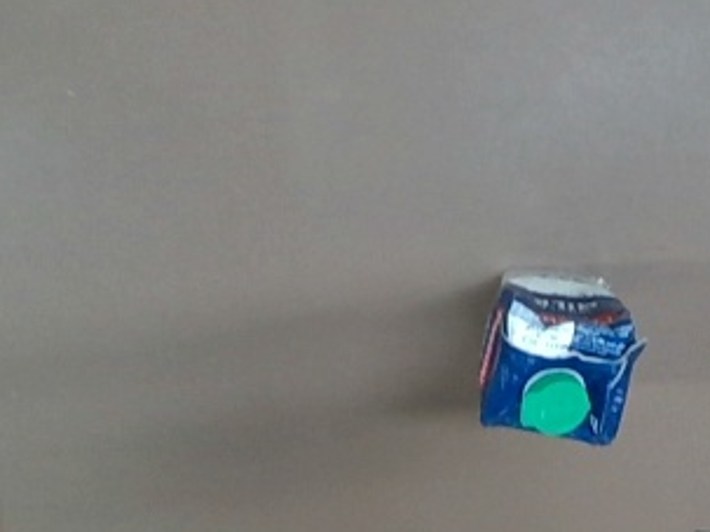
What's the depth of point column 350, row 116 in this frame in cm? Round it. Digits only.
64
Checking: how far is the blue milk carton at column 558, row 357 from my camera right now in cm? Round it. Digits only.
44
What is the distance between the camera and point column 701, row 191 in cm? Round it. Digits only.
60
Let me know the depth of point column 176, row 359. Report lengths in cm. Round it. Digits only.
68
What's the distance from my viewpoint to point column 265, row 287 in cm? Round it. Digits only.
66
